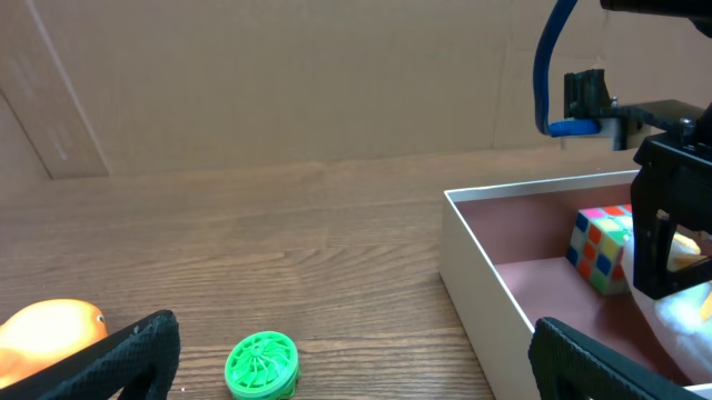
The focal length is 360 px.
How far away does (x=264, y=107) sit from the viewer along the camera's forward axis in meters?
0.556

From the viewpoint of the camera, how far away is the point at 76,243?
435mm

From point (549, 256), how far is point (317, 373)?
0.809 feet

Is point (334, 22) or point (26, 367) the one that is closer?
point (26, 367)

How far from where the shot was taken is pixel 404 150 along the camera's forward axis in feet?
1.975

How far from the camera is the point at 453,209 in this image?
0.943ft

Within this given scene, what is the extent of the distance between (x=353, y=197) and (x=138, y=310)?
0.908 ft

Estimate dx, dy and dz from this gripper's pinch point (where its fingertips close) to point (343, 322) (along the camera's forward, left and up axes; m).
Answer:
(0.212, 0.011, -0.070)

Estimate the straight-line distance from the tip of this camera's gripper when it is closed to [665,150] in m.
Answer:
0.197

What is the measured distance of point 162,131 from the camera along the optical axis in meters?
0.569

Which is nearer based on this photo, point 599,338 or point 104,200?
point 599,338

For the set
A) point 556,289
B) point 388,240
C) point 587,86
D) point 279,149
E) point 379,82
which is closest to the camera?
point 587,86

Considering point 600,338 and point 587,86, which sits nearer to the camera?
point 587,86

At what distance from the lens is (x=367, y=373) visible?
26.4 centimetres

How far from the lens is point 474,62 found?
0.535 metres

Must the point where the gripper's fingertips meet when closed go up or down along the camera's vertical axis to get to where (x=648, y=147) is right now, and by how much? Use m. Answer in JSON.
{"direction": "up", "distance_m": 0.063}

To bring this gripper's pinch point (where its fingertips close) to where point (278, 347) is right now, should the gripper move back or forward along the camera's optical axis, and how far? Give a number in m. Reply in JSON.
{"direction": "forward", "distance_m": 0.164}

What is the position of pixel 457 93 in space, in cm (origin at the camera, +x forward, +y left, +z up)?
(55.8, -15.5, 16.7)

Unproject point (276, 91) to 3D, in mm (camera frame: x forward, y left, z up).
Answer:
(545, 122, 166)

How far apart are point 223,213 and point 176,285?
0.439 feet

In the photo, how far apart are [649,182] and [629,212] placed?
14.4cm

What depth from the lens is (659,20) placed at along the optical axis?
0.517m

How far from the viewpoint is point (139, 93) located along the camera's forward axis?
0.538m

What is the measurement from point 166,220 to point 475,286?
398mm

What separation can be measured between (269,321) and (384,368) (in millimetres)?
108

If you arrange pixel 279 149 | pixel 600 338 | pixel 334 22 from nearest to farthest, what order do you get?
pixel 600 338
pixel 334 22
pixel 279 149

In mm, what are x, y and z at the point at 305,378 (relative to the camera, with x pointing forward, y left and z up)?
(264, 38, -130)
